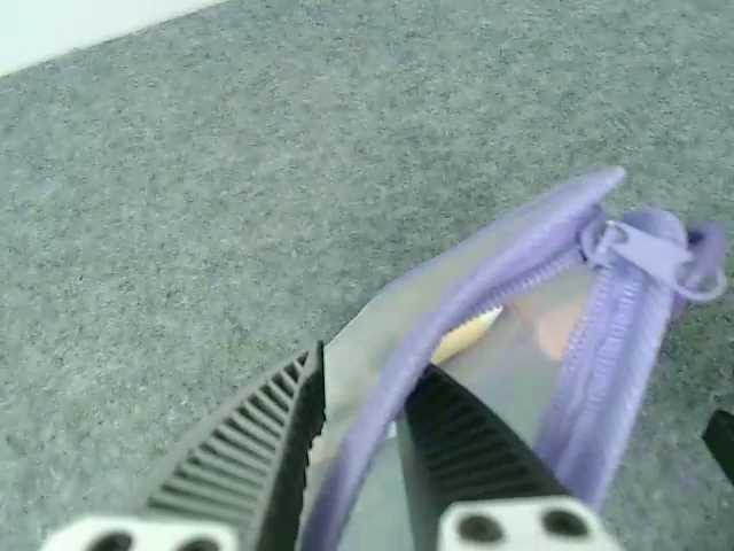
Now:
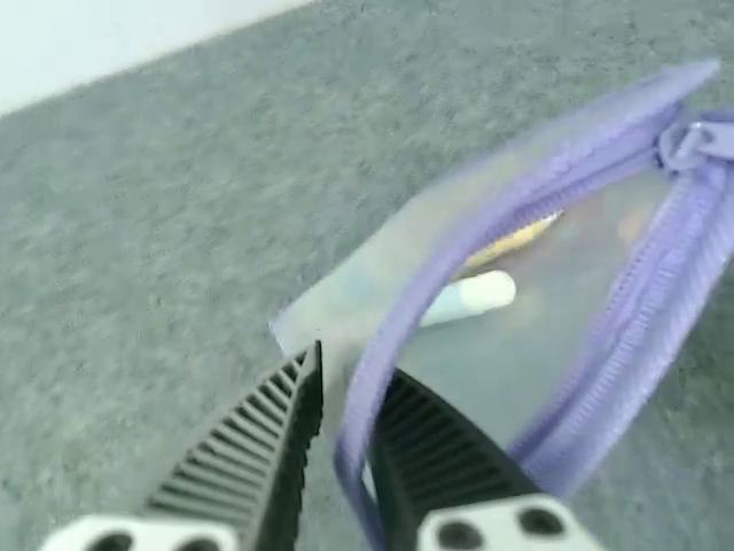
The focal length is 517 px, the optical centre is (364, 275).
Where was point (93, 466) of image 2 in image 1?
[94, 424]
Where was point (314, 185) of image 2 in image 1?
[311, 161]
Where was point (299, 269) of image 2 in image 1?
[294, 244]
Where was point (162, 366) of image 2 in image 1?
[161, 332]
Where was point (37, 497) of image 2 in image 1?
[40, 452]
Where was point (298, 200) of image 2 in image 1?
[295, 175]
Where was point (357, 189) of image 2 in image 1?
[352, 167]
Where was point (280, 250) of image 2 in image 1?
[276, 224]
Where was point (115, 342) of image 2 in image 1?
[115, 307]
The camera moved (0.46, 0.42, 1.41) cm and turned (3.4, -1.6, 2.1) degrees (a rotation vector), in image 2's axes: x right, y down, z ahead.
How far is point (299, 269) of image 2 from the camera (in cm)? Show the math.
Match in image 1: (294, 244)
Lens distortion: small
Corrected for the turn = (294, 244) rotated by (-3.4, 1.6, -2.1) degrees = (308, 277)
Parallax in x = 308 - 299 = 9 px, too small to triangulate
Estimated depth ≈ 32.0 cm
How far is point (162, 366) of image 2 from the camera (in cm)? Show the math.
Match in image 1: (161, 332)
Lens distortion: small
Corrected for the turn = (161, 332) rotated by (-3.4, 1.6, -2.1) degrees = (179, 370)
Parallax in x = 179 - 162 = 17 px
Pixels from centre = 179 - 364 = -185 px
Depth = (focal length · move right - pixels from centre · move ahead) / parallax = (517 · 0.46 - (-185) · 1.41) / 17 = (237.82 - (-260.85)) / 17 = 498.67 / 17 = 29.3 cm
